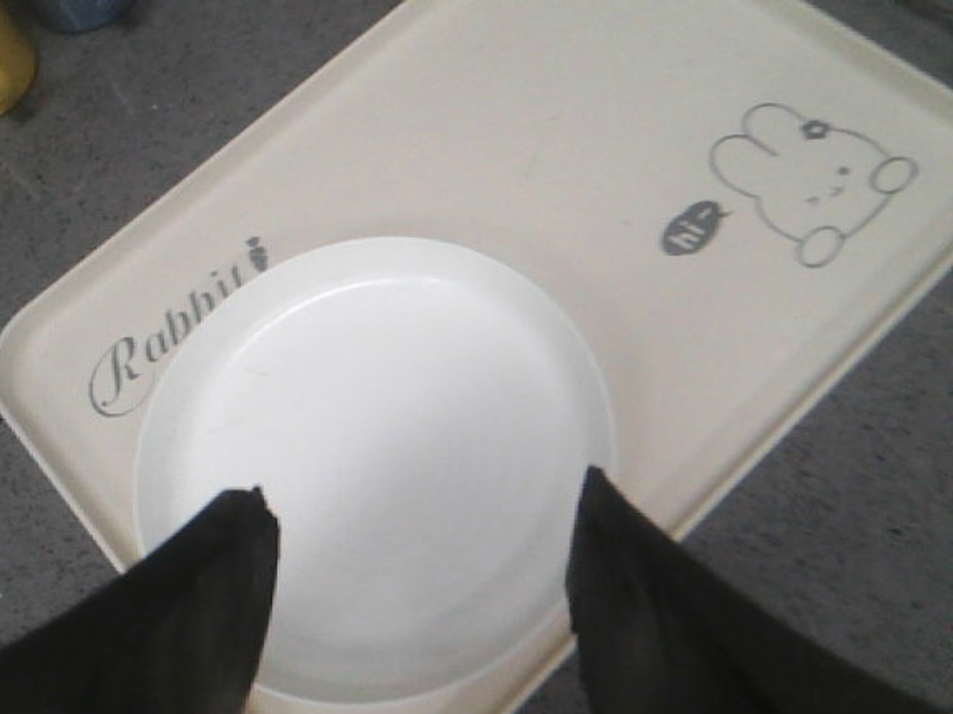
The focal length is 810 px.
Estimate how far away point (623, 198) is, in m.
0.36
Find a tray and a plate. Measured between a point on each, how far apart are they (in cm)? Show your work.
Tray: at (718, 178), depth ≈ 35.6 cm
Plate: at (412, 402), depth ≈ 32.8 cm
Difference across the image ≈ 16.4 cm
Depth difference = 35.6 - 32.8 = 2.8 cm
Distance = √(difference across the image² + depth difference²) = √(16.4² + 2.8²) = 16.6 cm
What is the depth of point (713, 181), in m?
0.35
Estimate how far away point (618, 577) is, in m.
0.10
